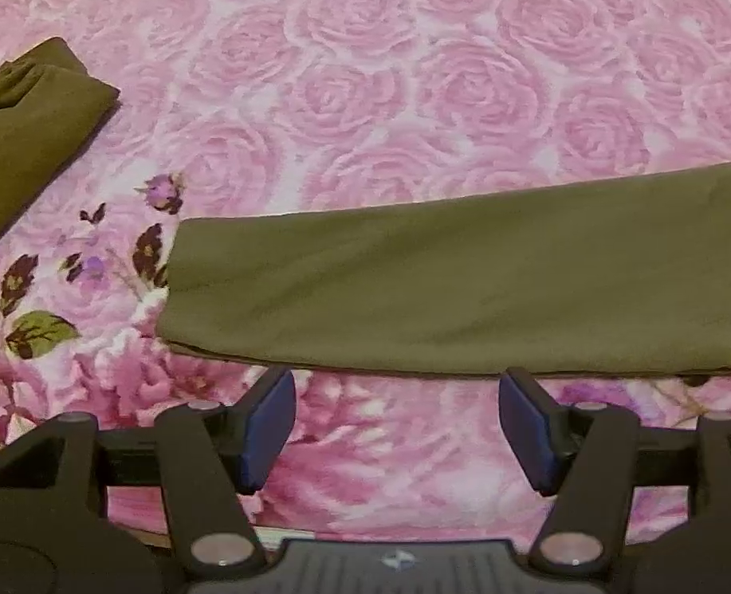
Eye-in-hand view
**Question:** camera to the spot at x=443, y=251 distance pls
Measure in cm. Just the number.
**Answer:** 45.1

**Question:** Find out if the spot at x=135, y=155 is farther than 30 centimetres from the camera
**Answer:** yes

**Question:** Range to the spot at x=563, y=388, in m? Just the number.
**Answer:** 0.410

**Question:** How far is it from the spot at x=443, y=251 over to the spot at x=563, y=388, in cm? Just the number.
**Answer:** 13.7

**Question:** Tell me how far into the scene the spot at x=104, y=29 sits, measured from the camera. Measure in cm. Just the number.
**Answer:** 61.6

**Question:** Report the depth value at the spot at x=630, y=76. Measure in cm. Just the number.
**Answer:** 50.8

